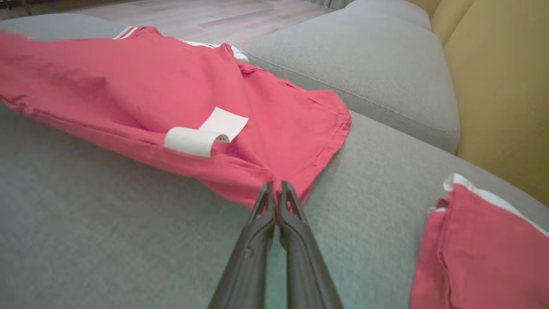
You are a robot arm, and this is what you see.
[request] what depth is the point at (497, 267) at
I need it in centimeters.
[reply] 12.7 centimeters
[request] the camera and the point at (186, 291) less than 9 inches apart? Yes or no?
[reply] Yes
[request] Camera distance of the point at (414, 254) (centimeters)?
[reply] 16.2 centimeters
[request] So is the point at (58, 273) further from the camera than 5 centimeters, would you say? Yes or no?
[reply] Yes
